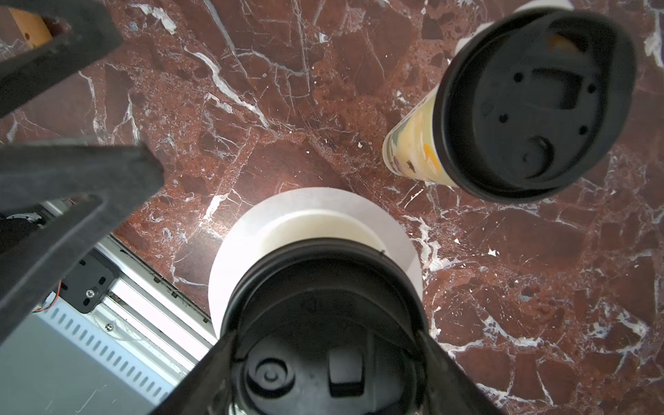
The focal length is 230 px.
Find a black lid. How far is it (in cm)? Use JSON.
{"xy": [326, 316], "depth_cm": 8.3}
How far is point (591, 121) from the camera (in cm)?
10.9
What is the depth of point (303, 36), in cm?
27.4
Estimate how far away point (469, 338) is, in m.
0.322
